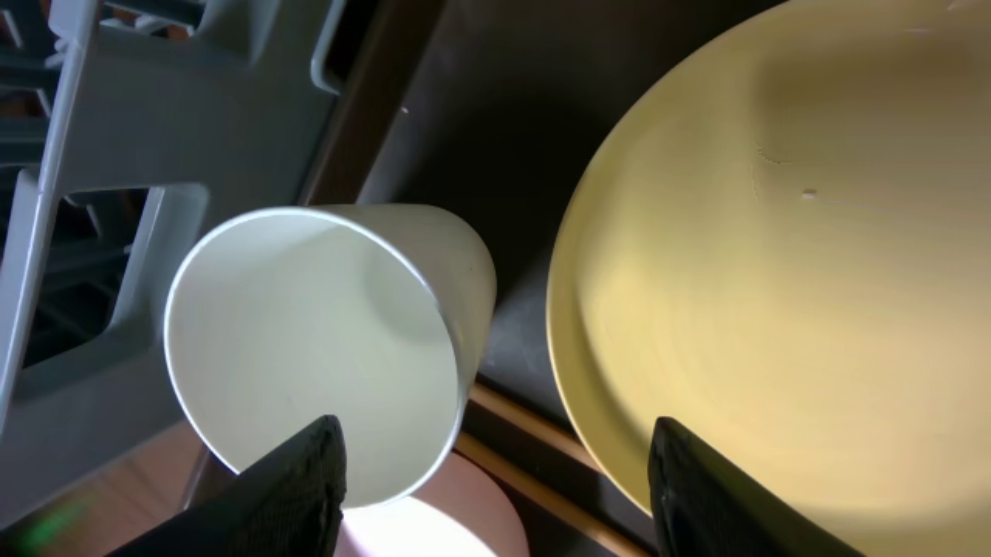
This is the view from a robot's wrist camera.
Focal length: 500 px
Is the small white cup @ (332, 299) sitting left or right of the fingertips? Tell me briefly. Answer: Hmm, left.
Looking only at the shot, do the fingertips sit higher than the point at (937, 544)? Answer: Yes.
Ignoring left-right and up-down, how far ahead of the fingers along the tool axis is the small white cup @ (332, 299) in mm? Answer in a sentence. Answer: That'd be 82 mm.
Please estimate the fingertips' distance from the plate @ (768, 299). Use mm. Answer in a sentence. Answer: That's about 122 mm.
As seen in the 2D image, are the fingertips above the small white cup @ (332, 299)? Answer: No.
